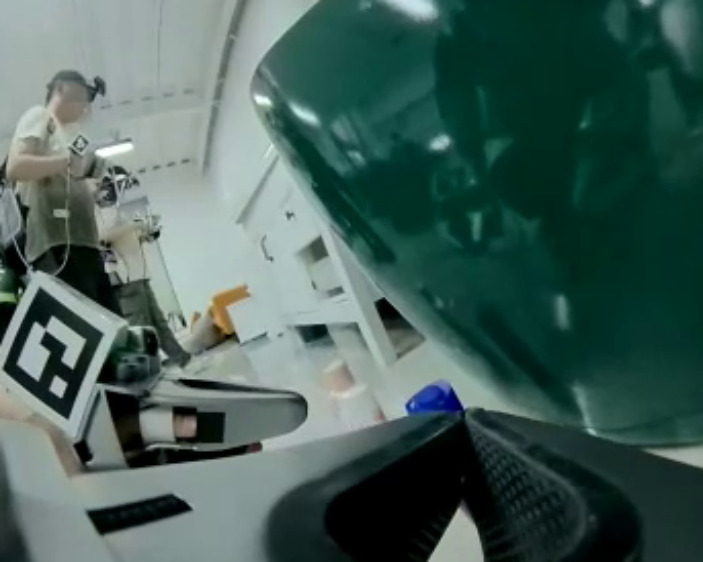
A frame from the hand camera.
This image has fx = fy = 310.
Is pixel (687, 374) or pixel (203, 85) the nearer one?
pixel (687, 374)

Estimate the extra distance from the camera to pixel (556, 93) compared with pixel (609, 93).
0.9 in

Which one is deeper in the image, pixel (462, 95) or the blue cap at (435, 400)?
the blue cap at (435, 400)

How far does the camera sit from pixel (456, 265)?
11.3 in

